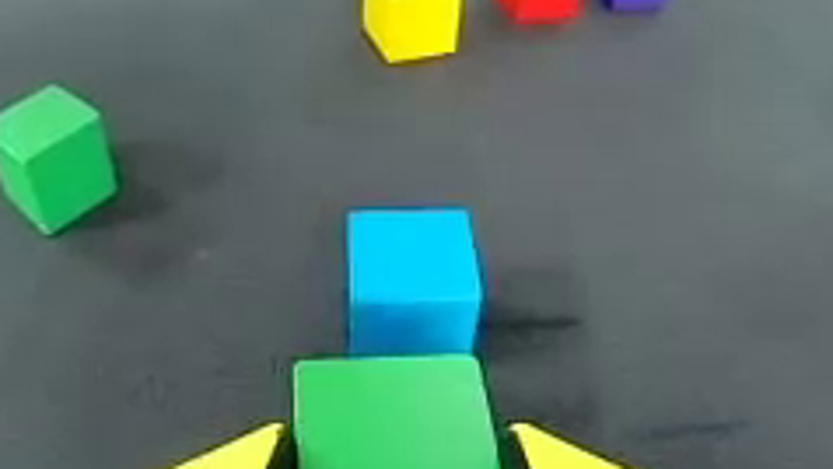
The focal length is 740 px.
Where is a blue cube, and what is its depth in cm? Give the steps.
Position in the image: (414, 264)
Edge pixels: (348, 283), (481, 283)
Size in the image = 481 - 348 = 133 px
Actual size ~ 3.0 cm
Depth = focal length * actual size / size in the image = 740 * 3.0 / 133 = 16.7 cm
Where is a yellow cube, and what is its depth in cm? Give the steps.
Position in the image: (414, 1)
Edge pixels: (362, 10), (460, 10)
Size in the image = 460 - 362 = 98 px
Actual size ~ 3.9 cm
Depth = focal length * actual size / size in the image = 740 * 3.9 / 98 = 29.4 cm
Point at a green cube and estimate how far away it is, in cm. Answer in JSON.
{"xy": [390, 428], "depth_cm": 10.0}
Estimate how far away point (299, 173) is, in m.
0.24
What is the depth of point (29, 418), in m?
0.16
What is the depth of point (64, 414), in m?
0.16
